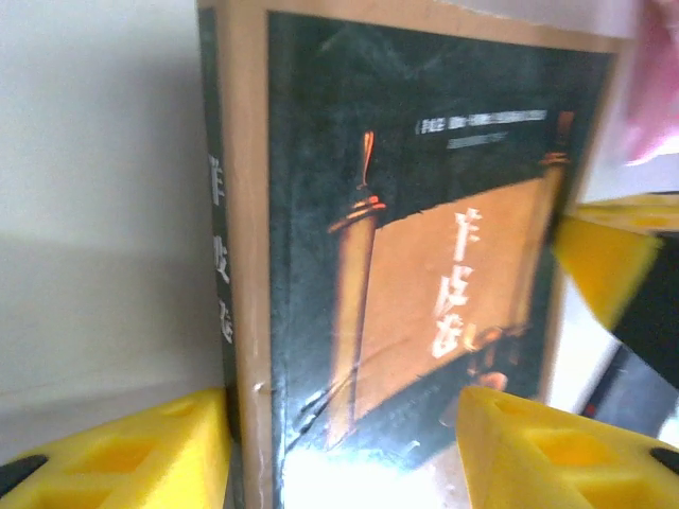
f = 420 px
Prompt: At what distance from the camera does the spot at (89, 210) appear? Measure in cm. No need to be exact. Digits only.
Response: 8

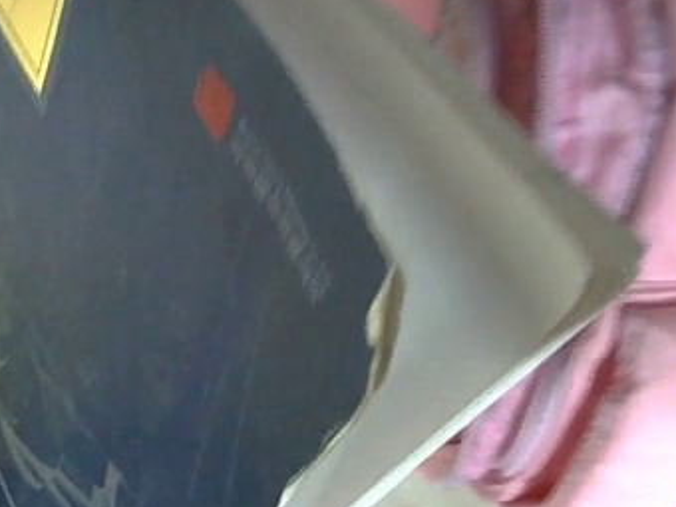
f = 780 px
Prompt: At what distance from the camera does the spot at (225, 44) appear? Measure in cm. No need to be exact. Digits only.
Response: 9

